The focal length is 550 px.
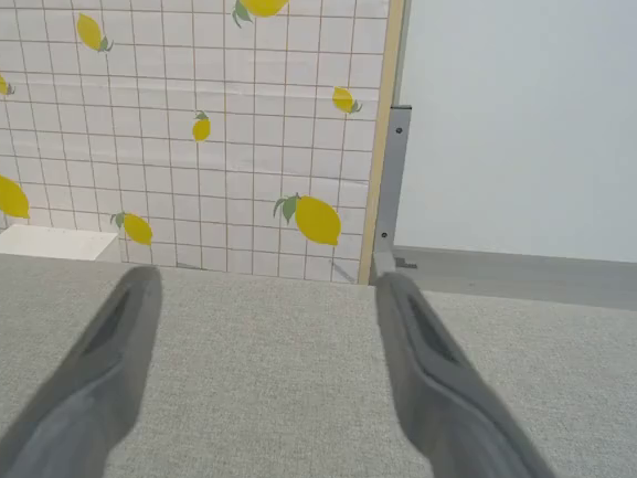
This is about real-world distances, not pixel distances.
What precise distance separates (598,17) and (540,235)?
0.397 metres

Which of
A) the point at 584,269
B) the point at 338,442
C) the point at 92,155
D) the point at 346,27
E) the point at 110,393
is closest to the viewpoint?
the point at 110,393

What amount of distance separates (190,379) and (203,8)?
0.666 metres

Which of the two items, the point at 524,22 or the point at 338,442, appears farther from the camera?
the point at 524,22

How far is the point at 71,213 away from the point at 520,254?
2.874 feet

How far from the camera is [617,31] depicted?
3.093ft

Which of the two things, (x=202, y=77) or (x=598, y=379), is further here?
(x=202, y=77)

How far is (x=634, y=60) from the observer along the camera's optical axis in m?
0.962

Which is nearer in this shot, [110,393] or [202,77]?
[110,393]

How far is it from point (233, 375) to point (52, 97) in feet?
2.484

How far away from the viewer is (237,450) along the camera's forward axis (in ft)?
0.918

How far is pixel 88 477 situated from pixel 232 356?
286mm

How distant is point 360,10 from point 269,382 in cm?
64.3

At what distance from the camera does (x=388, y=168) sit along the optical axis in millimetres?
1033

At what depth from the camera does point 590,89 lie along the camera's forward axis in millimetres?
986

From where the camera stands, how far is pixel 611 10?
93.0cm

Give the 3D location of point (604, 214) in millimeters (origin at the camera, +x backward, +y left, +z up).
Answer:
(-1087, -529, 45)

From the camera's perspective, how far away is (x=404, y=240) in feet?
3.724

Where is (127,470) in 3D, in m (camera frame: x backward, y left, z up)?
(-0.262, 0.095, -0.116)

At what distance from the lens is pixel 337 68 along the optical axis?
0.845 metres

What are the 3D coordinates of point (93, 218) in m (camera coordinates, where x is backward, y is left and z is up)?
(-0.982, 0.421, 0.038)

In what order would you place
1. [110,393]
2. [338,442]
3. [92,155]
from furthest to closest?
1. [92,155]
2. [338,442]
3. [110,393]

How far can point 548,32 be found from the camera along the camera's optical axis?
94.8cm
